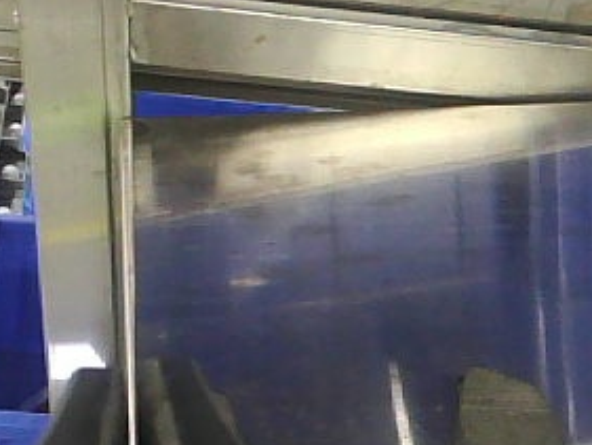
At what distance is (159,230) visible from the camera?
1.631ft

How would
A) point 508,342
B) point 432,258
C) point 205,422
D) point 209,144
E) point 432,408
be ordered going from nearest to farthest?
point 205,422 → point 432,408 → point 508,342 → point 432,258 → point 209,144

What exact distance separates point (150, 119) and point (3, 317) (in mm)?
501

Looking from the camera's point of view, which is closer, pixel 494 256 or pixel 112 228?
pixel 494 256

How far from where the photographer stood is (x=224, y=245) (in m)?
0.486

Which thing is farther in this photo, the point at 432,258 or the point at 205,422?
the point at 432,258

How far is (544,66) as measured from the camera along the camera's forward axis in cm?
66.6

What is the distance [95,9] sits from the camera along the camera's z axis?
58.7 cm

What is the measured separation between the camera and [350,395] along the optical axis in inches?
15.25

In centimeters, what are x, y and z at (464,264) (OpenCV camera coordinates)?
(7.4, 1.8, 48.2)

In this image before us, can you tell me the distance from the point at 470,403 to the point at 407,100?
0.324 m

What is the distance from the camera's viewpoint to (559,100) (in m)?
0.675

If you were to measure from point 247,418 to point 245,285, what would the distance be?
0.305 ft

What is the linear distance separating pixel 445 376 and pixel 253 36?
0.956 feet

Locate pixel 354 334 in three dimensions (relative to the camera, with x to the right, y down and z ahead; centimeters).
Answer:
(2.3, 4.4, 42.5)

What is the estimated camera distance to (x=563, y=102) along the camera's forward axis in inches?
26.59

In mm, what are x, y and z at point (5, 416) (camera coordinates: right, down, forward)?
(-224, 152, 793)

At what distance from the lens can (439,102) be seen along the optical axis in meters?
0.666

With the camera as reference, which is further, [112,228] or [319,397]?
[112,228]

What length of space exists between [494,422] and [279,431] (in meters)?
0.070

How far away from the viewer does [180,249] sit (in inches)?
18.92

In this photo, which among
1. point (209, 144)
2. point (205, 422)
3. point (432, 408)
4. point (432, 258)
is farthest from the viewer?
point (209, 144)

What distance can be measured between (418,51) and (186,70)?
0.463 feet
